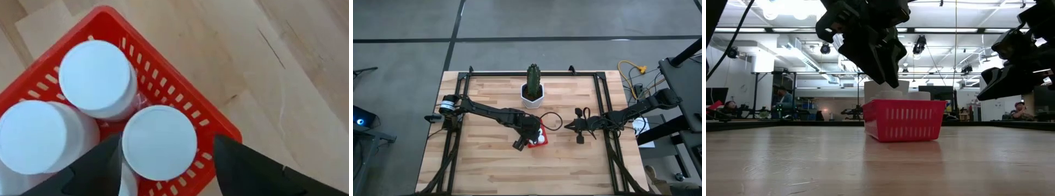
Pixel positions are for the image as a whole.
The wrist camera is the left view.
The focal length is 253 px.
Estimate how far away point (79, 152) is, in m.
0.127
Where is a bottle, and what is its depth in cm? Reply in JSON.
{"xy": [159, 141], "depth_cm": 11.9}
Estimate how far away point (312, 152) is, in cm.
18.7
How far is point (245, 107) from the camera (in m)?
0.193
